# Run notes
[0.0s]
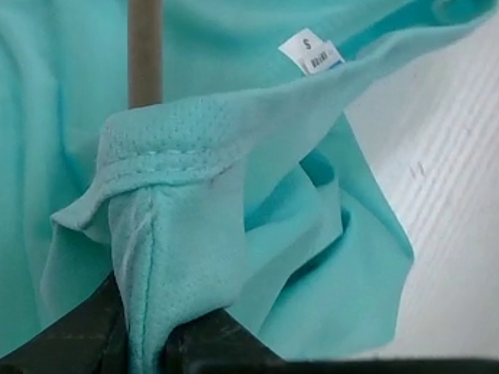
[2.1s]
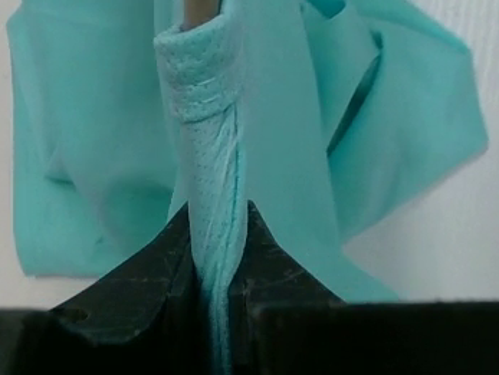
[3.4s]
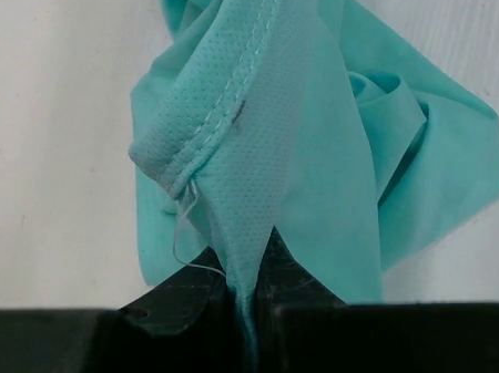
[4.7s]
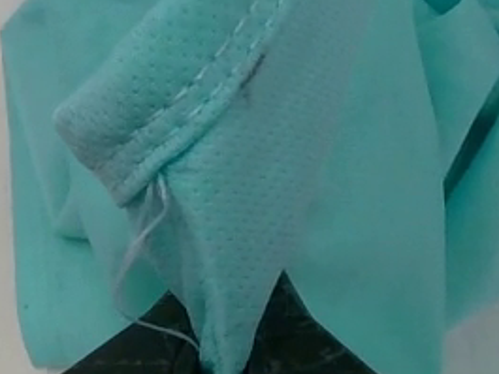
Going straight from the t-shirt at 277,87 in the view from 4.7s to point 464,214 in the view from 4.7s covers 15.7cm.
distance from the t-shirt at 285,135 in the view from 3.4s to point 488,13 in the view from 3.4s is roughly 22.9cm
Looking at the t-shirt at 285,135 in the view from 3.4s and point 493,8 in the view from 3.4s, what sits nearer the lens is the t-shirt at 285,135 in the view from 3.4s.
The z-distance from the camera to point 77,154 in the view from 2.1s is 27.2cm.
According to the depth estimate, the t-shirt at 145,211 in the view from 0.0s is 9.6cm from the camera.
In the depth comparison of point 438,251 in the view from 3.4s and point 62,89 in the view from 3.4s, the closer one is point 438,251 in the view from 3.4s.
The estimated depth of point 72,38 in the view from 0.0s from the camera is 24.1cm.
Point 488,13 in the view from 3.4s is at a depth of 26.0cm.
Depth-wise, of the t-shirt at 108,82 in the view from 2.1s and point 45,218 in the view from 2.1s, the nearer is the t-shirt at 108,82 in the view from 2.1s.
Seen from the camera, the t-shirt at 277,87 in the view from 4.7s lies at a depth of 9.8cm.
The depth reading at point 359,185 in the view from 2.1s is 26.0cm.
